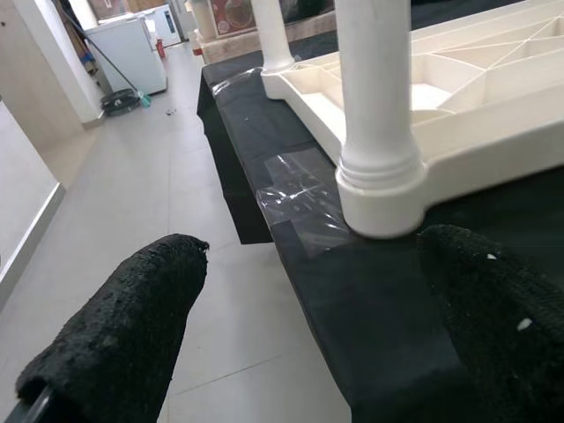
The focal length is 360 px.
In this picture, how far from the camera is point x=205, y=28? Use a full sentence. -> The estimated depth of point x=205, y=28 from the camera is 42.8 inches.
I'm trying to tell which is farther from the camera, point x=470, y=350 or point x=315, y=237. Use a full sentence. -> Out of point x=470, y=350 and point x=315, y=237, the one further from the camera is point x=315, y=237.
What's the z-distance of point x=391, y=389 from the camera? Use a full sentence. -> In camera coordinates, point x=391, y=389 has a depth of 5.8 inches.
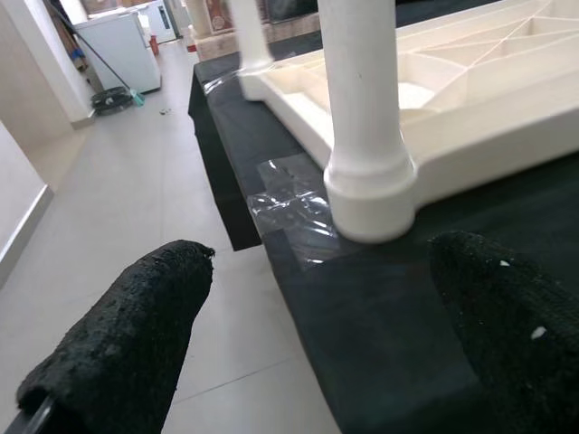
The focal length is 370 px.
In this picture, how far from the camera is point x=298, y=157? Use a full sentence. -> The estimated depth of point x=298, y=157 from the camera is 12.8 inches.
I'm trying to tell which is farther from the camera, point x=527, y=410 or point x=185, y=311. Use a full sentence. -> Out of point x=527, y=410 and point x=185, y=311, the one further from the camera is point x=185, y=311.
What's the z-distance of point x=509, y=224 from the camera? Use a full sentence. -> In camera coordinates, point x=509, y=224 has a depth of 8.0 inches.
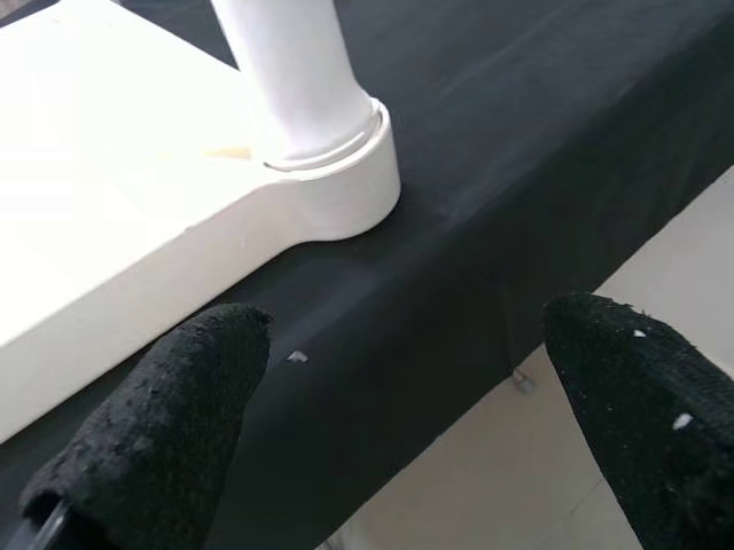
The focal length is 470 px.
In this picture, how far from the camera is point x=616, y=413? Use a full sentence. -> The estimated depth of point x=616, y=413 from the camera is 3.0 inches.
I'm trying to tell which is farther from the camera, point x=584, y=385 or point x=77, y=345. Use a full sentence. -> Out of point x=584, y=385 and point x=77, y=345, the one further from the camera is point x=77, y=345.
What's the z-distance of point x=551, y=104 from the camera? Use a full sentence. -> In camera coordinates, point x=551, y=104 has a depth of 9.5 inches.
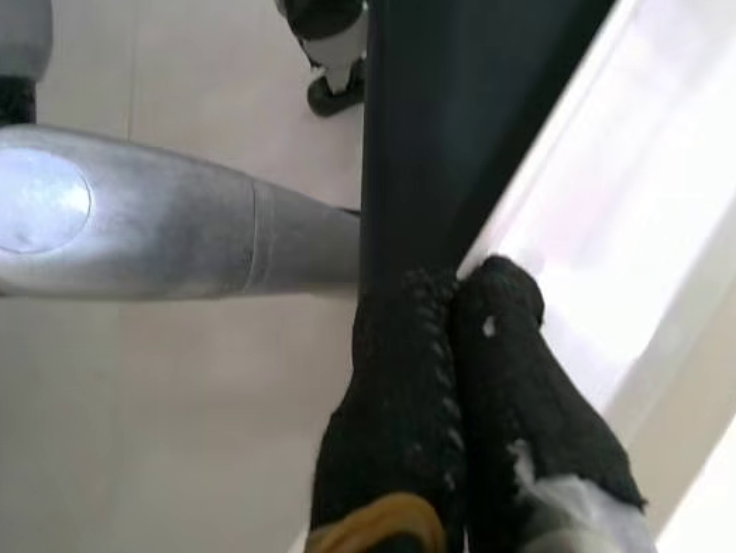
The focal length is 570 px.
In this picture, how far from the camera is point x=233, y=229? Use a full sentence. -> The estimated depth of point x=233, y=229 from the camera is 14.2 inches.
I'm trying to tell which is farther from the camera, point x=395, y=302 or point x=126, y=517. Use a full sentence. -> Out of point x=395, y=302 and point x=126, y=517, the one further from the camera is point x=126, y=517.
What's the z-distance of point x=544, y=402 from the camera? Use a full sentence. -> In camera coordinates, point x=544, y=402 has a depth of 2.6 inches.
